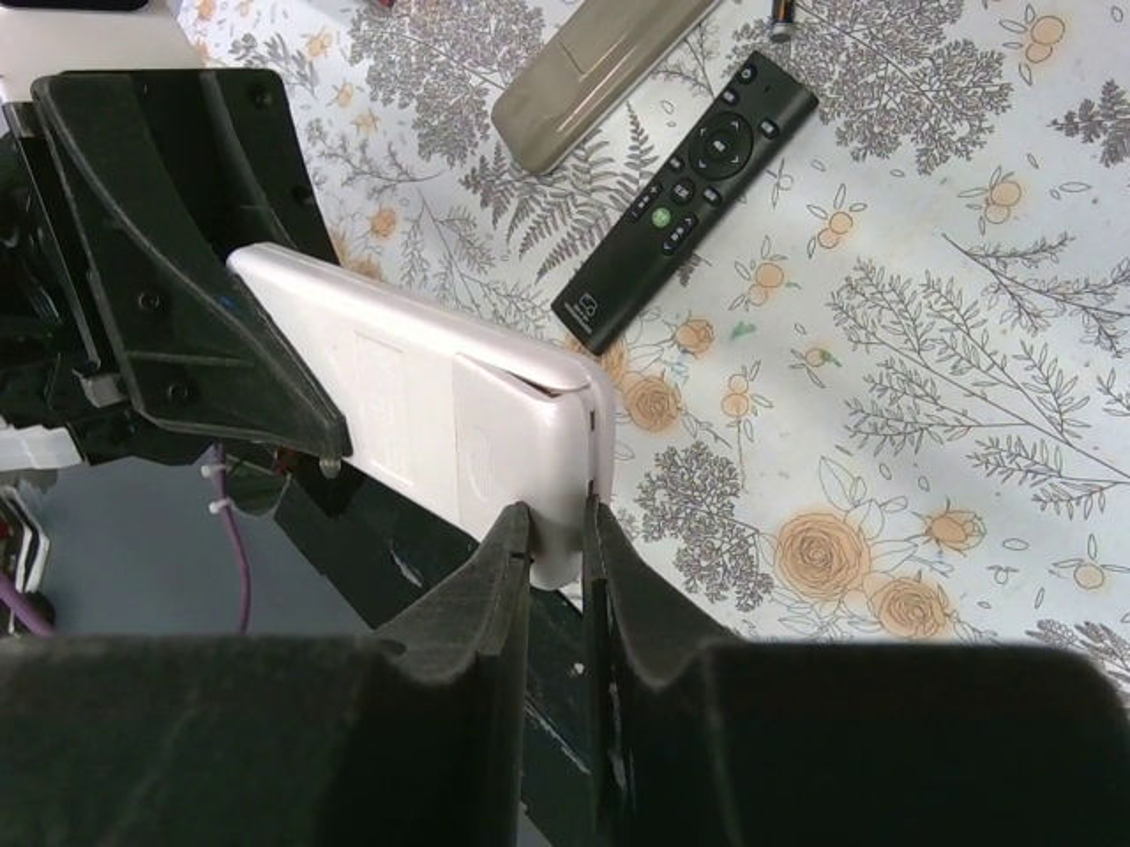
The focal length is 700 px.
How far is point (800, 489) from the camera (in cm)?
31.2
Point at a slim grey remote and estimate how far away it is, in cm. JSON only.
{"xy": [592, 62], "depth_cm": 33.2}
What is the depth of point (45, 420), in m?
0.334
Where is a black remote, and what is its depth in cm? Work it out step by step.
Pixel: (689, 168)
Edge pixels: (577, 337), (788, 74)
Size in the image = √((788 − 577)² + (337 − 74)²) = 337 px
Physical size ≈ 14.9 cm
Distance from the camera = focal length × physical size / size in the image = 700 × 14.9 / 337 = 30.9 cm
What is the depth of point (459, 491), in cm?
16.4
